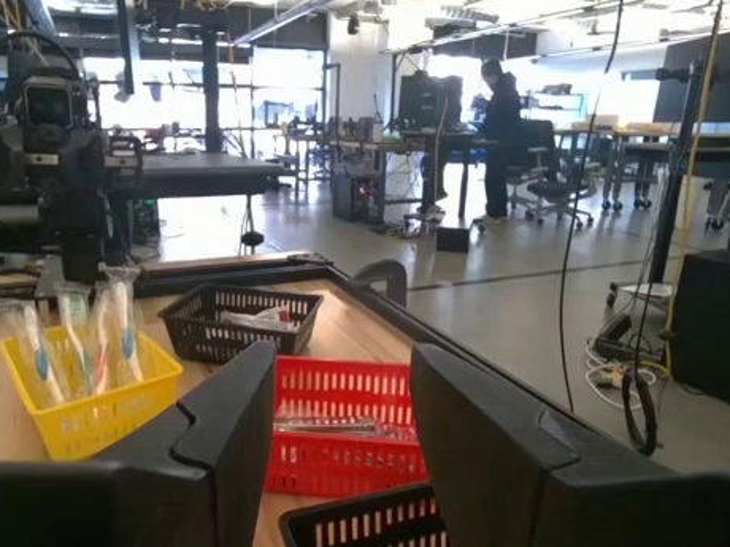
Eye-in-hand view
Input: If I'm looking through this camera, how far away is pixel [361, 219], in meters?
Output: 4.847 m.
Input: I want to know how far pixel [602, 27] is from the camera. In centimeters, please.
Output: 485.8 cm.
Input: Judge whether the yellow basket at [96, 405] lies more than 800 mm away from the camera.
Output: No.
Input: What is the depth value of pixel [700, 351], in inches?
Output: 87.2 in.
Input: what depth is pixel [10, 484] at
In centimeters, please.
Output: 3.2 cm.
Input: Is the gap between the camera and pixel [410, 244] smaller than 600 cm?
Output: Yes.
